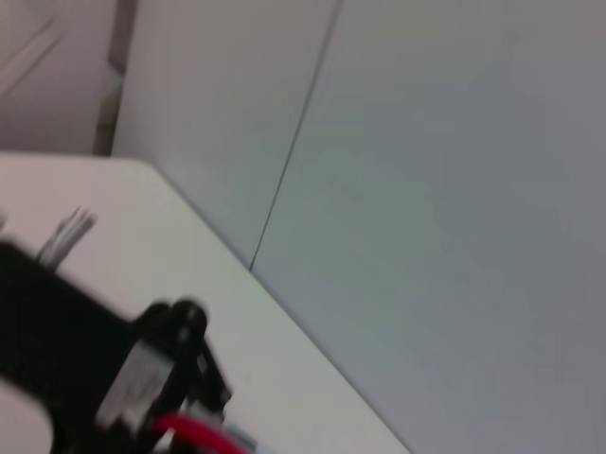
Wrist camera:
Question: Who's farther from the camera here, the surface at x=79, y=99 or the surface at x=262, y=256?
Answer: Ranking the surface at x=79, y=99 and the surface at x=262, y=256 by depth, the farther comes out as the surface at x=79, y=99.

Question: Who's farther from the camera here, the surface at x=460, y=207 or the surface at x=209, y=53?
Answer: Ranking the surface at x=460, y=207 and the surface at x=209, y=53 by depth, the farther comes out as the surface at x=209, y=53.

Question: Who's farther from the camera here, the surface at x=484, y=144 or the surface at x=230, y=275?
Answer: Ranking the surface at x=484, y=144 and the surface at x=230, y=275 by depth, the farther comes out as the surface at x=230, y=275.

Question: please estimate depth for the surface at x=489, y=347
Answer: The range from the camera to the surface at x=489, y=347 is 0.425m.

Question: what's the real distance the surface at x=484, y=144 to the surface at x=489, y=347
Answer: The 3D distance between the surface at x=484, y=144 and the surface at x=489, y=347 comes to 0.150m.

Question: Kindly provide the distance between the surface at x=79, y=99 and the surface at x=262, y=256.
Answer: The actual distance between the surface at x=79, y=99 and the surface at x=262, y=256 is close to 0.463m.

